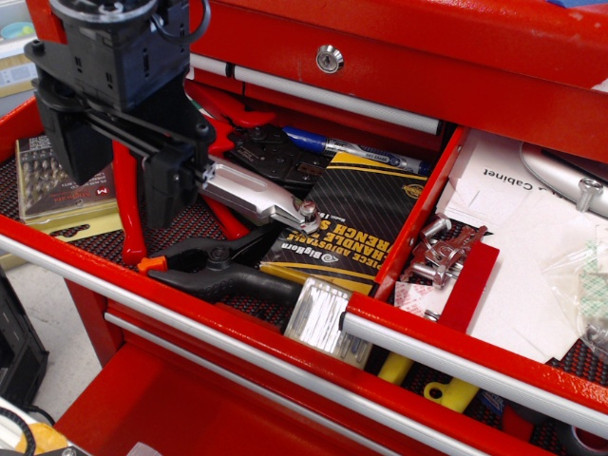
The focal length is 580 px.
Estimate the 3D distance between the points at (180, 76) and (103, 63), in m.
0.041
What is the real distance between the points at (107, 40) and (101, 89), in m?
0.027
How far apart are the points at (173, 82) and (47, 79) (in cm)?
6.0
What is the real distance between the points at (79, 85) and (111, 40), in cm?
3.8
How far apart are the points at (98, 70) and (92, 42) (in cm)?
1.3
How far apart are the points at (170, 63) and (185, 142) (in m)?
0.036
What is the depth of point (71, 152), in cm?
28.0
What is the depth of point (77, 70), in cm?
23.6
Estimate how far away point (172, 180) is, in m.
0.248
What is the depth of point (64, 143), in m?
0.273
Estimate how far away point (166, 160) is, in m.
0.244
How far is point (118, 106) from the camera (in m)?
0.237
